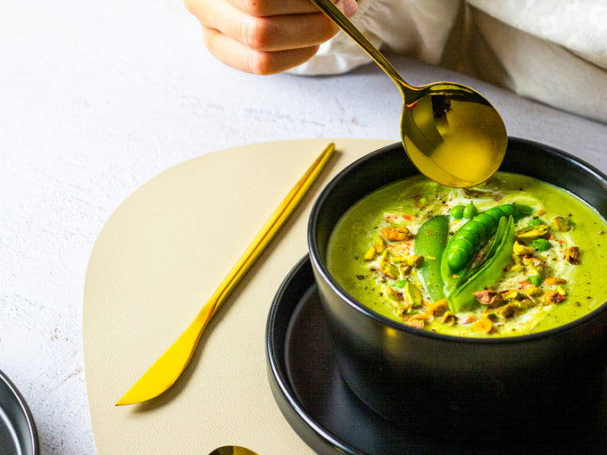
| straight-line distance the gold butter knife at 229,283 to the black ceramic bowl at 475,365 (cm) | 19.1 |
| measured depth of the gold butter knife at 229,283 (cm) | 74.7 |
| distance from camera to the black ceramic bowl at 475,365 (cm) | 61.1 |
